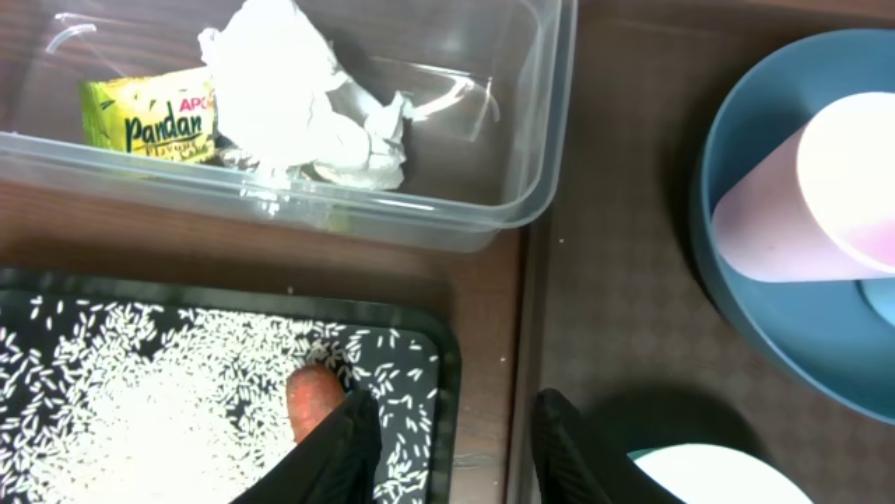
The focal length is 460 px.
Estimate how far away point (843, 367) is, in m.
0.241
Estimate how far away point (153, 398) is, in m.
0.233
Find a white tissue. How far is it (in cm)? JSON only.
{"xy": [290, 98], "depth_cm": 20.2}
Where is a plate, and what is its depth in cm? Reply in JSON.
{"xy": [813, 322], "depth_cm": 24.9}
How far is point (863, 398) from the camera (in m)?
0.218
